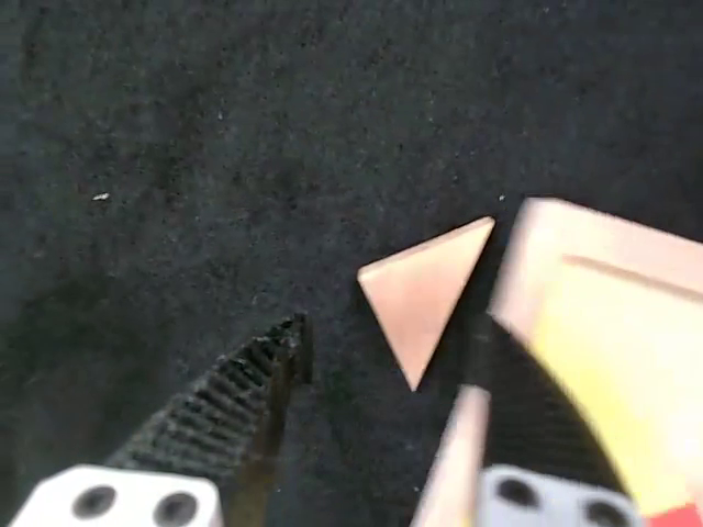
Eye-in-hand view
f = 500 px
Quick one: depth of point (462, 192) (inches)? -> Roughly 4.9 inches.
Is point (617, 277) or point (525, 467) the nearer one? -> Point (525, 467).
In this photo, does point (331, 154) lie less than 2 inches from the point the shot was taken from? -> No.
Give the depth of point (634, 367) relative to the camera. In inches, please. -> Roughly 5.1 inches.
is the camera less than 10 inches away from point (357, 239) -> Yes.
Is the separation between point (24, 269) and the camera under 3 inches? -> No.
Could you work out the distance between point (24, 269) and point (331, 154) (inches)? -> Roughly 3.8 inches.
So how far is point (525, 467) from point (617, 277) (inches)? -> Roughly 2.6 inches.
